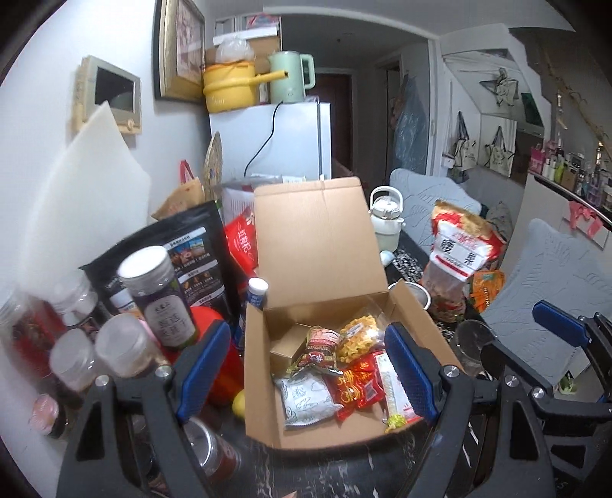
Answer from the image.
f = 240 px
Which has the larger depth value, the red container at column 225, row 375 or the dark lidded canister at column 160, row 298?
It's the red container.
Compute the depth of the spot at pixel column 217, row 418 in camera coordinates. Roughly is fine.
The depth is 29 cm.
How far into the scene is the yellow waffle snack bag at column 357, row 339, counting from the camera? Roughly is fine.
35 cm or so.
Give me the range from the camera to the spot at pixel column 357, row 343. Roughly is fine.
It's roughly 35 cm from the lens.
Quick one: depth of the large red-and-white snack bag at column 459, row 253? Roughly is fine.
Somewhere near 39 cm.
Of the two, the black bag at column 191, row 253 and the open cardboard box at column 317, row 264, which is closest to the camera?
Going with the black bag.
